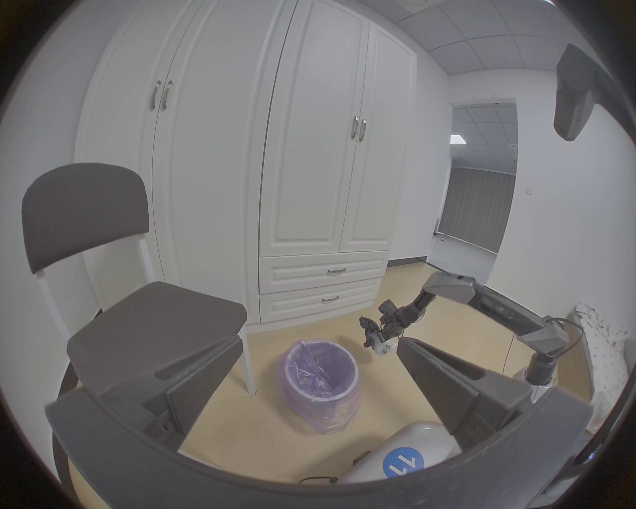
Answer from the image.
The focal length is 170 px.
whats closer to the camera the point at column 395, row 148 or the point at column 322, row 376 The point at column 322, row 376 is in front.
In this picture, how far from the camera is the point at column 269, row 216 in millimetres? Roughly 656 mm from the viewpoint.
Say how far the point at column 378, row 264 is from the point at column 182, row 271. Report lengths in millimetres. I'd say 1029 mm.
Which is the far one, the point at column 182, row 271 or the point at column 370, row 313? Farther: the point at column 370, row 313
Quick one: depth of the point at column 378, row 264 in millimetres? Estimated at 1041 mm.
